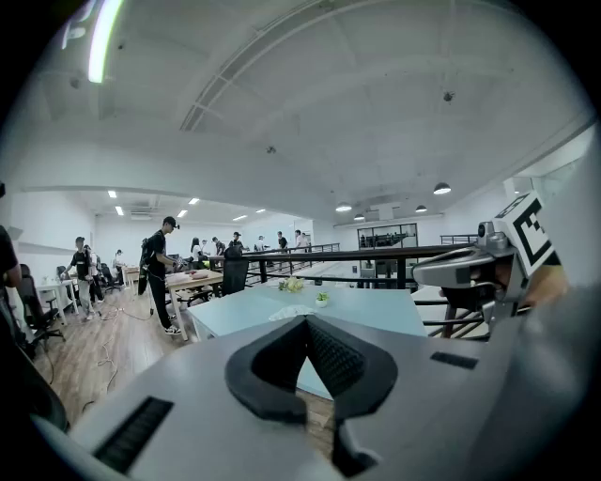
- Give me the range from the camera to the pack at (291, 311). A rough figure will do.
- About 24 in.
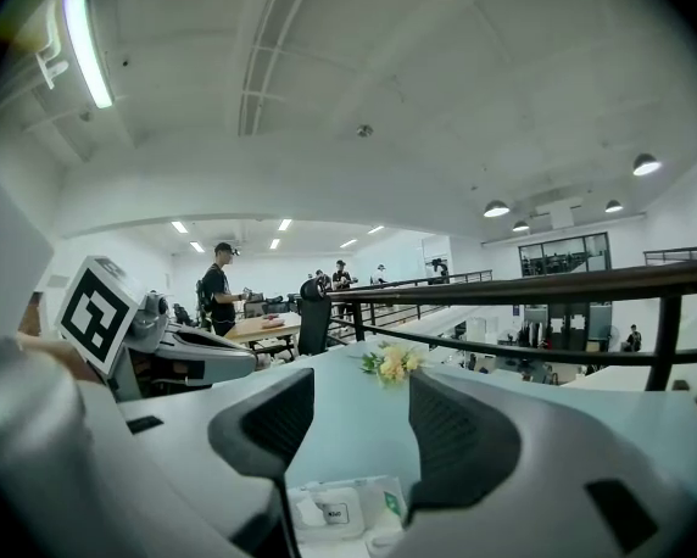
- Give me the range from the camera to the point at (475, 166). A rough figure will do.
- About 117 in.
